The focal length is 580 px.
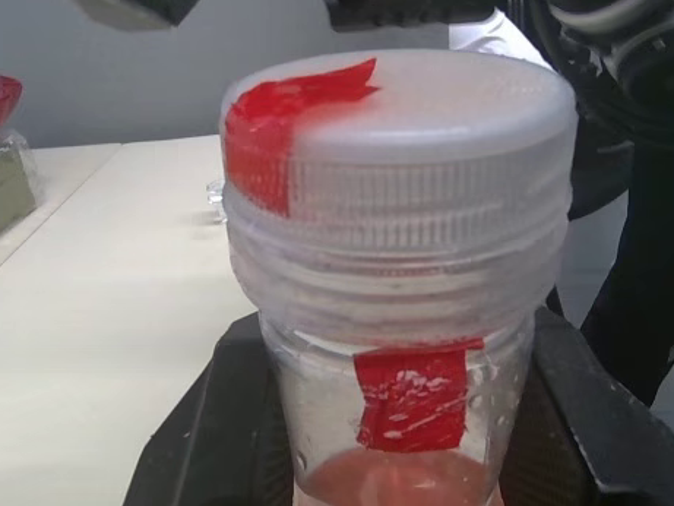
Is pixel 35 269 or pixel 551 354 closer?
pixel 551 354

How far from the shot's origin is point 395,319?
5.8cm

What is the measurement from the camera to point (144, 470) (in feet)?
0.195

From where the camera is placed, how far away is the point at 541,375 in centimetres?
6.5

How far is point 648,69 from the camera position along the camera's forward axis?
0.243 m

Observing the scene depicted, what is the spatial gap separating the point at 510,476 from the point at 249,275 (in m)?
0.041

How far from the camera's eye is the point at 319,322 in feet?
0.198

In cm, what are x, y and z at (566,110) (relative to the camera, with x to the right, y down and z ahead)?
(2.3, -1.4, 5.8)

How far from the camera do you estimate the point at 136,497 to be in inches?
2.28

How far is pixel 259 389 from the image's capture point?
0.063 meters

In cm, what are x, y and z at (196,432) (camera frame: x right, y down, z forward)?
(-1.5, 1.9, 6.0)

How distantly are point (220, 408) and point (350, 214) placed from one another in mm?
26

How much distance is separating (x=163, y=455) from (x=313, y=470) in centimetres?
1.9

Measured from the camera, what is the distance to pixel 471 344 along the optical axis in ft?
0.197

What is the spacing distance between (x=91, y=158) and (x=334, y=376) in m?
0.649

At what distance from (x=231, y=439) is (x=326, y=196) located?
0.026 m

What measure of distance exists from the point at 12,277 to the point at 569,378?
0.450 m

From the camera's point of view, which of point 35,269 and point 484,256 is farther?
point 35,269

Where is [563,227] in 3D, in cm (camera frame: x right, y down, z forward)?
(2.4, -0.3, 6.2)

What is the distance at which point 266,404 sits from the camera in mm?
63

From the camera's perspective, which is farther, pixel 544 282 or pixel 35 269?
pixel 35 269
